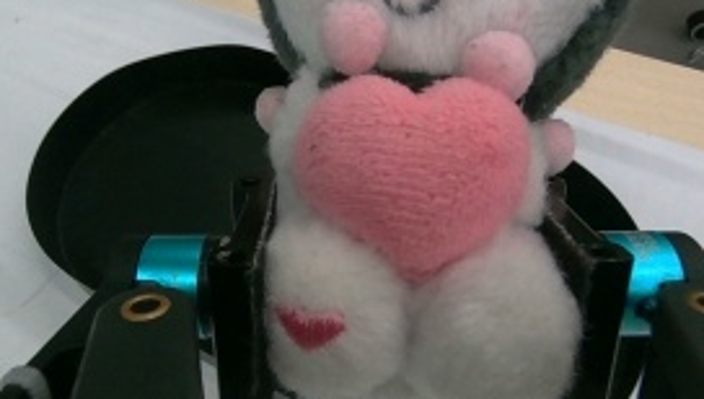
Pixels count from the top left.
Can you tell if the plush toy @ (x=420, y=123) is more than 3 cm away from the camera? Yes.
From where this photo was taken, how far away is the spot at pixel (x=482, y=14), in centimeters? 7.7
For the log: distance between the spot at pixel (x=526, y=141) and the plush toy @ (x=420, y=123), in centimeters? 1.7
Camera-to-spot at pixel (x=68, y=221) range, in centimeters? 29.2
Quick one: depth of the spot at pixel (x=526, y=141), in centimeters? 7.9
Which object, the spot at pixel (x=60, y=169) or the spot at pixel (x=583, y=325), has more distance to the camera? spot at pixel (x=60, y=169)
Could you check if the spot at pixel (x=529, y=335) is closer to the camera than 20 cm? Yes.
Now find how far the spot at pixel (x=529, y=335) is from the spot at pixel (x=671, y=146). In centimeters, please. 27.4
